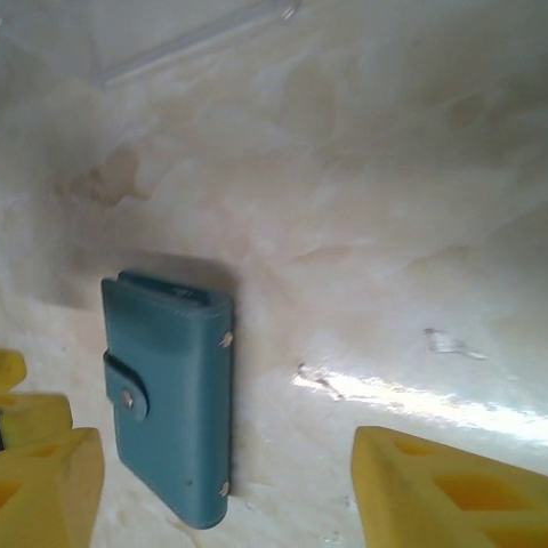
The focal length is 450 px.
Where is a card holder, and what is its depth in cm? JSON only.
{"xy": [168, 360], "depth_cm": 18.5}
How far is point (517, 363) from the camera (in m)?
0.126
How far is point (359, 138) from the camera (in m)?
0.141
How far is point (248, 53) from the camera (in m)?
0.158
